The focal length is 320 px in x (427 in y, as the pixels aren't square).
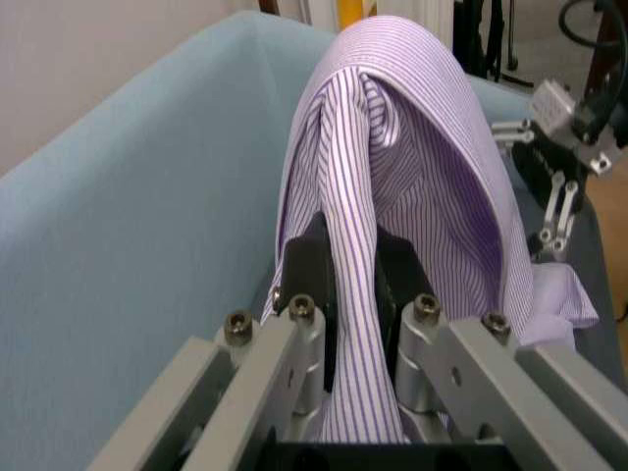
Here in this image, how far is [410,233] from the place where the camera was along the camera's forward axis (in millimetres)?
153

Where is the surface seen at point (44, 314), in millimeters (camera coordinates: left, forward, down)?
(332, 393, 73)

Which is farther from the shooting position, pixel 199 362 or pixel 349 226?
pixel 349 226

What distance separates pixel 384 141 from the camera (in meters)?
0.117

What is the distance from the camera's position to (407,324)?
79 mm

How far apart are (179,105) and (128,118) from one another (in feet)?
0.287

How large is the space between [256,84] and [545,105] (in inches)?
22.36

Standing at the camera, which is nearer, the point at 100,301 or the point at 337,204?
the point at 337,204

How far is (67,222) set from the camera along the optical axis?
0.415 metres

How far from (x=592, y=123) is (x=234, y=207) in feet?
1.851

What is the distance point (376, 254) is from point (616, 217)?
119.8cm

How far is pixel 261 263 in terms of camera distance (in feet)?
2.424

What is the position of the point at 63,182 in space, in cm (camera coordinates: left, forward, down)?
(33.1, 42.1, -5.5)

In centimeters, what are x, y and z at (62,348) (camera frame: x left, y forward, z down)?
(32.2, 40.8, 10.9)

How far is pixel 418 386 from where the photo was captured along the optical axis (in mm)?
84

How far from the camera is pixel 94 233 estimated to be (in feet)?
1.451

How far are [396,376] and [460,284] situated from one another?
83mm

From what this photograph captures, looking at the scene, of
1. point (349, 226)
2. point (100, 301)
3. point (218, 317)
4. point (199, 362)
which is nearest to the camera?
point (199, 362)

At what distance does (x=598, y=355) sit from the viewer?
44.2 centimetres

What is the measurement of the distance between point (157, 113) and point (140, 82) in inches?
2.77

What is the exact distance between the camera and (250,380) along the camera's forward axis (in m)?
0.061

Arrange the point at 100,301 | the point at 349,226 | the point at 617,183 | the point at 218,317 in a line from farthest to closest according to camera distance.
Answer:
the point at 617,183 > the point at 218,317 > the point at 100,301 > the point at 349,226

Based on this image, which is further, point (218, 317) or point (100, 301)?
point (218, 317)
